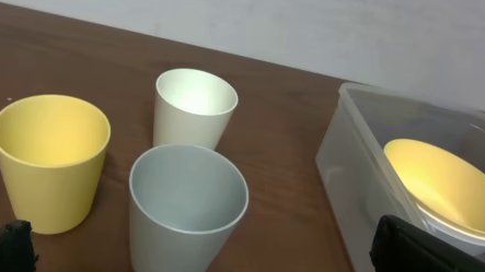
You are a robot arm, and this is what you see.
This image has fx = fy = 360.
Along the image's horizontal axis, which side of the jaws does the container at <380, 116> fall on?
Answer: right
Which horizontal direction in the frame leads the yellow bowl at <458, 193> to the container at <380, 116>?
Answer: left
